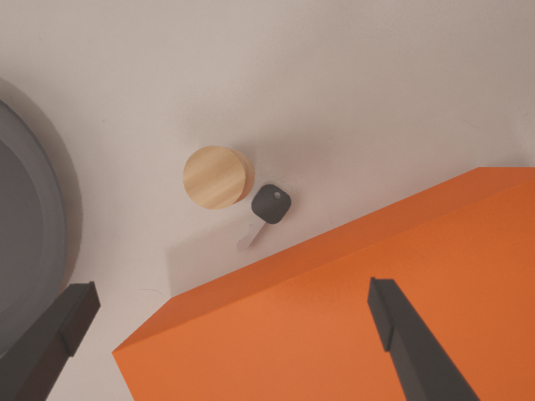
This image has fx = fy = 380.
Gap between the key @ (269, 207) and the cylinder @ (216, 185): 0.004 m
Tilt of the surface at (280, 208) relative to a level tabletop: 0°
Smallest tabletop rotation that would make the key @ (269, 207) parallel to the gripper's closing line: 54°
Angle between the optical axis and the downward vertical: 9°
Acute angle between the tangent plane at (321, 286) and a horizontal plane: 0°
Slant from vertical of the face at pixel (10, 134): 65°
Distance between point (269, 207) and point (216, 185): 0.038 m
